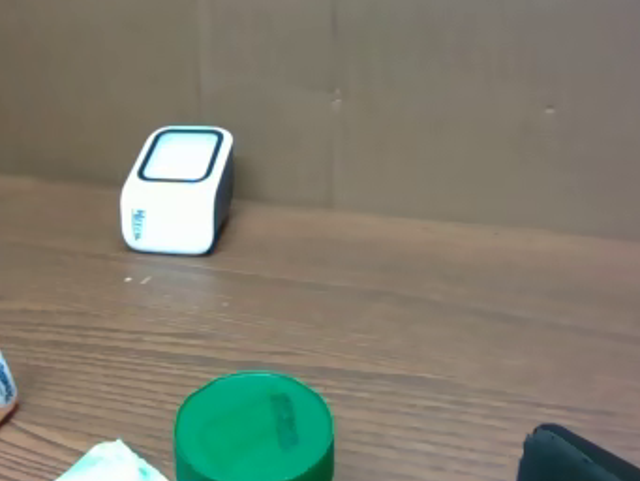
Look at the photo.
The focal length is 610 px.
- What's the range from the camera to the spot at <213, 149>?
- 0.582m
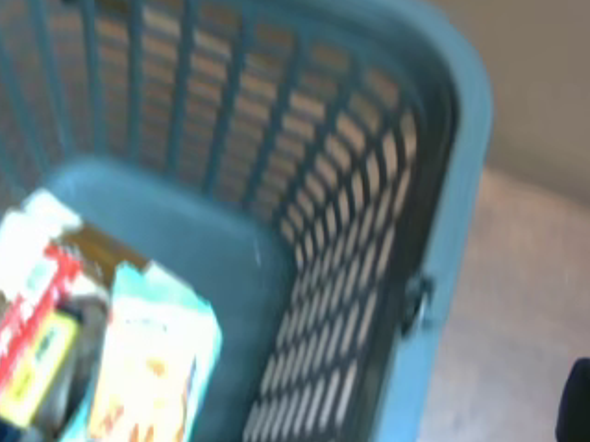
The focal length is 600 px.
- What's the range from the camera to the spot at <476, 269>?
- 0.596m
